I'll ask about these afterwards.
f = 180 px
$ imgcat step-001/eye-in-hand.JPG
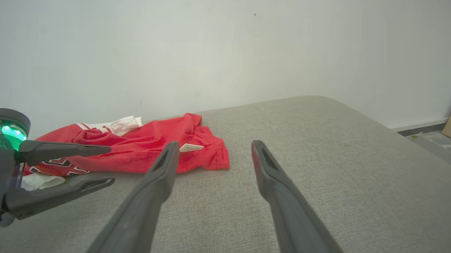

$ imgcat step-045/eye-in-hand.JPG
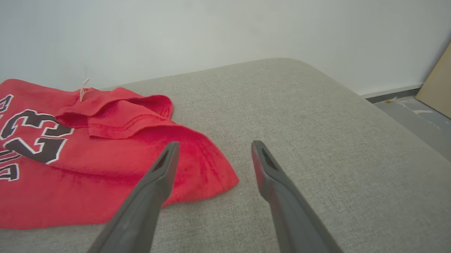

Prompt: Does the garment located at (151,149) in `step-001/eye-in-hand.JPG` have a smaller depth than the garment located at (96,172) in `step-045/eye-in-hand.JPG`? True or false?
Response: false

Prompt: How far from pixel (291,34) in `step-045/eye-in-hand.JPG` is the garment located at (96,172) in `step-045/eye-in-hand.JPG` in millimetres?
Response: 606 mm

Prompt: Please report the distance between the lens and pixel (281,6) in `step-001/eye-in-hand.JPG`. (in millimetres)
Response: 513 mm

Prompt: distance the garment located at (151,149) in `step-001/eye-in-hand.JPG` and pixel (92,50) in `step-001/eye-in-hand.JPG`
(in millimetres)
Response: 447 mm

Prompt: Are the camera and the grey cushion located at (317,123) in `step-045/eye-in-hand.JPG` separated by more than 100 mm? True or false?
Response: true

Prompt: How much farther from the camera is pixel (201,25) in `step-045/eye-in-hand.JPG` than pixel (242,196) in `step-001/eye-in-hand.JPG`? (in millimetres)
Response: 264 mm

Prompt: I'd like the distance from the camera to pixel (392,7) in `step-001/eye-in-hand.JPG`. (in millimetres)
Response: 555 mm

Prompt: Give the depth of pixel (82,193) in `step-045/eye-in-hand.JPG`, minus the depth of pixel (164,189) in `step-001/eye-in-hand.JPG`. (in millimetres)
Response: 81 mm

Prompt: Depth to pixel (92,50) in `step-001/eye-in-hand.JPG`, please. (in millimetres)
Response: 493 mm

